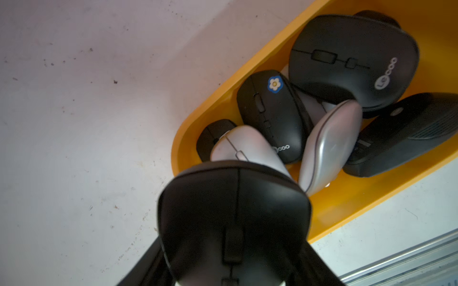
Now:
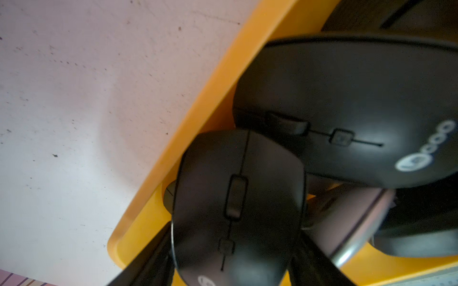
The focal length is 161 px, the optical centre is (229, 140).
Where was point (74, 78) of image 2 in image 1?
[174, 25]
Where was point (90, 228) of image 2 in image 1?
[92, 177]
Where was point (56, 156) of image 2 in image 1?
[116, 82]
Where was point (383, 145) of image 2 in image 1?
[370, 68]
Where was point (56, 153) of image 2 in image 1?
[117, 80]
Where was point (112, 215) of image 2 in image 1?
[127, 162]
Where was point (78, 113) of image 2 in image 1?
[161, 50]
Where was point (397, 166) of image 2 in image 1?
[375, 84]
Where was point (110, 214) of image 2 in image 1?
[126, 160]
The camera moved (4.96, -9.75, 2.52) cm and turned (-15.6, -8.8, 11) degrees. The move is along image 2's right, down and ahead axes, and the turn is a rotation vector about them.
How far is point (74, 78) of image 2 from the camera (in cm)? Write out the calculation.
Match in image 1: (174, 25)
Lens distortion: small, but non-square pixels can throw off triangulation
Depth ≈ 10.8 cm
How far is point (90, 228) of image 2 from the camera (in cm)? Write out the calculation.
Match in image 1: (92, 177)
Lens distortion: small, but non-square pixels can throw off triangulation
Depth ≈ 21.6 cm
